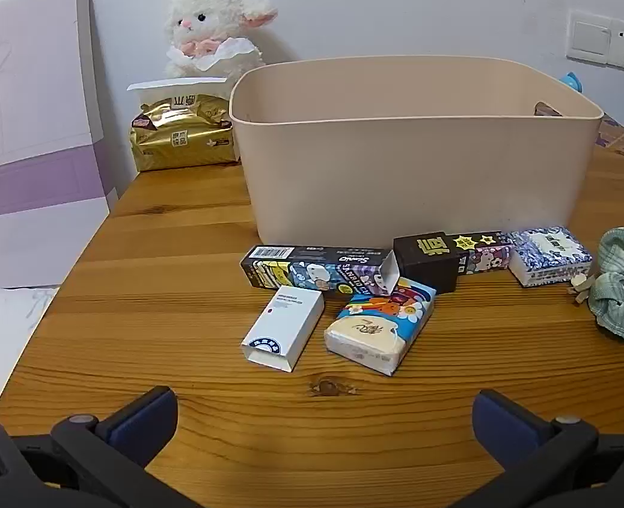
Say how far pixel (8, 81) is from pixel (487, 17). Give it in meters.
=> about 0.801 meters
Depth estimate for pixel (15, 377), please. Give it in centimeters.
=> about 27.7 centimeters
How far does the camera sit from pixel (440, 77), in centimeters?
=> about 44.9 centimeters
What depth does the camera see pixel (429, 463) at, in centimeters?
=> about 21.0 centimeters
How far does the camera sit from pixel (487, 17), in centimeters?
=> about 61.5 centimeters
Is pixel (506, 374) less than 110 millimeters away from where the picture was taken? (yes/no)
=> no
